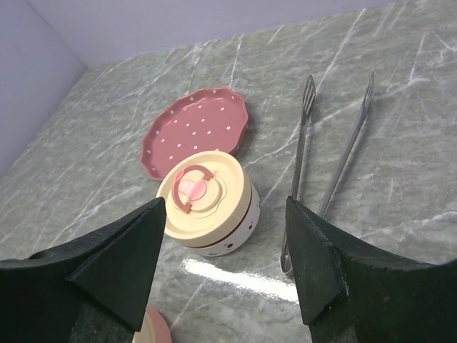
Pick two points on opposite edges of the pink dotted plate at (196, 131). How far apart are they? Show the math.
Actual span ≈ 19.0 cm
Edges: (141, 149), (246, 111)
Apparent span = sqrt((246 - 141)^2 + (149 - 111)^2) = 112 px
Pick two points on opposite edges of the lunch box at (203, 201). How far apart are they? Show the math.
Actual span ≈ 12.7 cm
Edges: (180, 162), (233, 250)
Apparent span = sqrt((233 - 180)^2 + (250 - 162)^2) = 103 px
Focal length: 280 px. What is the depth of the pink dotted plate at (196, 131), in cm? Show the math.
Distance = focal length * actual span / apparent span = 280 * 19.0 / 112 = 47.5 cm
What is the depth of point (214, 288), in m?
0.318
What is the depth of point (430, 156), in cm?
30.5
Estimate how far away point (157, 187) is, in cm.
44.6
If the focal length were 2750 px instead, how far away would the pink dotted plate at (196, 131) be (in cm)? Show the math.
Distance = focal length * actual span / apparent span = 2750 * 19.0 / 112 = 466.5 cm
